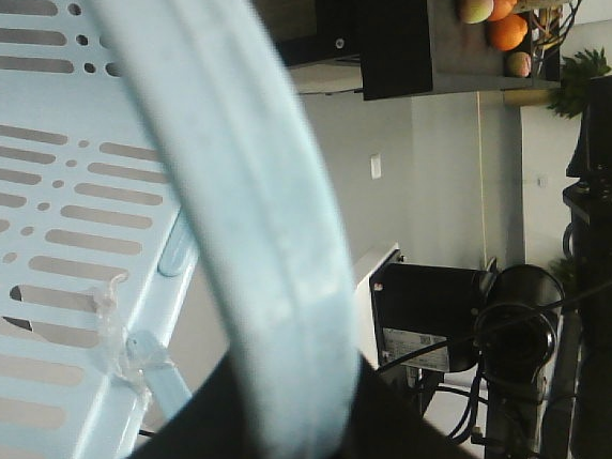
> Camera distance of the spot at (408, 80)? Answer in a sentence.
By my estimate, the spot at (408, 80) is 79.5 cm from the camera.
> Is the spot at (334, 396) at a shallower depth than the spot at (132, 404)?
Yes.
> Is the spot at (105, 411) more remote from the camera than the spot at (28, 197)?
No.
